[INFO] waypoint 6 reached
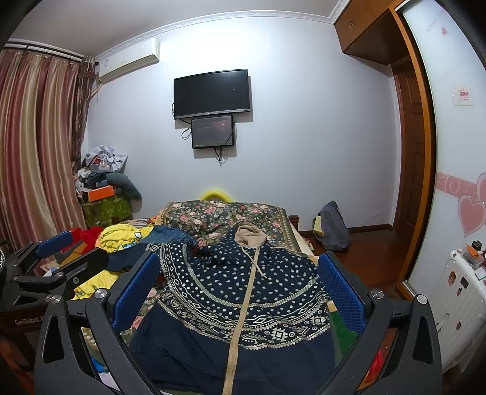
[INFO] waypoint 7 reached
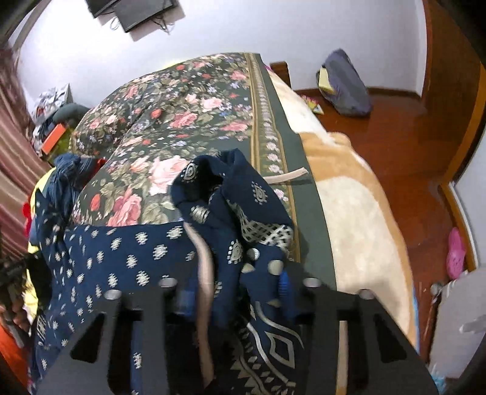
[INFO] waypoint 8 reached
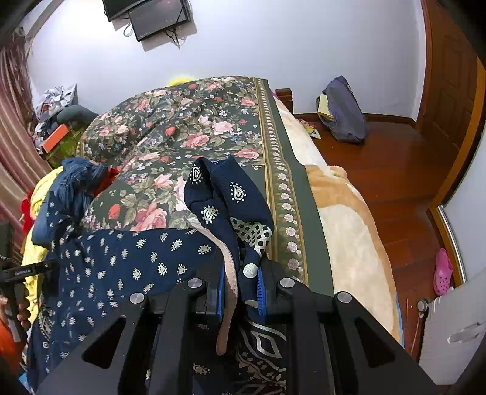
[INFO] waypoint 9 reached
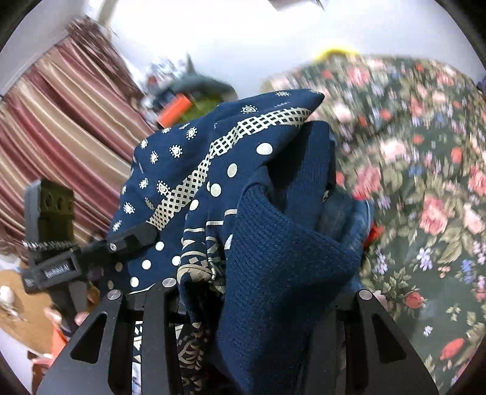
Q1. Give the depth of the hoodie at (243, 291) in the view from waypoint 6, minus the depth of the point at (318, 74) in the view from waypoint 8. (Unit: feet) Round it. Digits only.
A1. -2

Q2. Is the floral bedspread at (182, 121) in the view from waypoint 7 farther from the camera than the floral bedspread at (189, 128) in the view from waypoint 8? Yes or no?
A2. no

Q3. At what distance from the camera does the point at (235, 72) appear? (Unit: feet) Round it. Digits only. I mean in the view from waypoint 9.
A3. 4

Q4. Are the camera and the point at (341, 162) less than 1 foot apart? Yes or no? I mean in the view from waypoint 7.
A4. yes

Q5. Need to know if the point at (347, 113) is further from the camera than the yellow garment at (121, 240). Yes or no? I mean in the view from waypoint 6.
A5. yes

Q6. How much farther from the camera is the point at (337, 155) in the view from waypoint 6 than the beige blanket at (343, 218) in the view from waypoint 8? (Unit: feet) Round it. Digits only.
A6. 5

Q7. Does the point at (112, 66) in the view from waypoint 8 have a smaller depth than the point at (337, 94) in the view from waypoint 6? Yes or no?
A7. yes

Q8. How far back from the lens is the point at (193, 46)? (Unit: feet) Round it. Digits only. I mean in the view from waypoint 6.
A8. 5

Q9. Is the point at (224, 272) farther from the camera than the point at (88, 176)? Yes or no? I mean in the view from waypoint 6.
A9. no

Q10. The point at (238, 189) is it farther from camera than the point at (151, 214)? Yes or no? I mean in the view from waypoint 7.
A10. no

